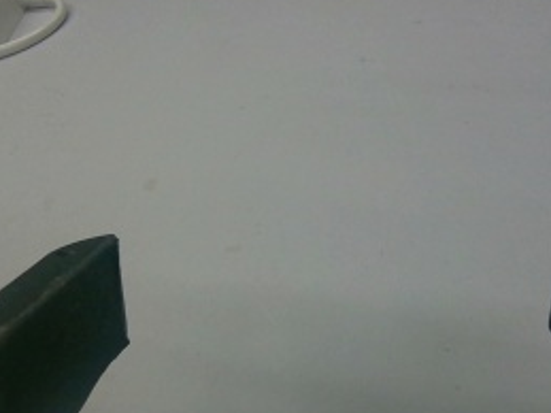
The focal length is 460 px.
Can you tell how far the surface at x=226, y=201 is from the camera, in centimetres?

approximately 20.1cm

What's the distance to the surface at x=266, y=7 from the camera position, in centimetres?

approximately 32.6cm

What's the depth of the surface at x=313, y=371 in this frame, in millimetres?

approximately 143mm

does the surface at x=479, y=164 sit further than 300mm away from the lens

no

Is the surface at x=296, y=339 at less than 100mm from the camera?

no

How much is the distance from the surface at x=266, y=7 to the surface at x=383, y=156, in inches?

approximately 6.9in

